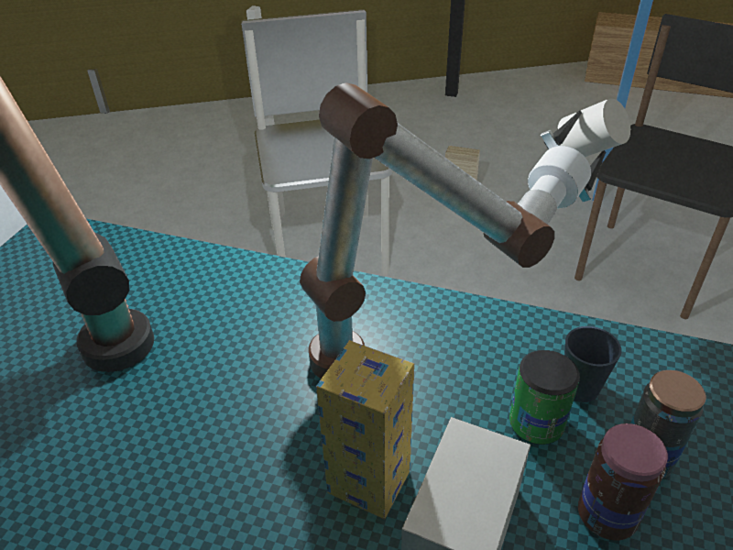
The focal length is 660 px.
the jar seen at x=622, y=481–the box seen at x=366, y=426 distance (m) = 0.28
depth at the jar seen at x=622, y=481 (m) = 0.69
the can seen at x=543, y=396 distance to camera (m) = 0.80
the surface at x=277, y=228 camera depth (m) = 2.25
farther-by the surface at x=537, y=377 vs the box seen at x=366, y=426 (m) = 0.13
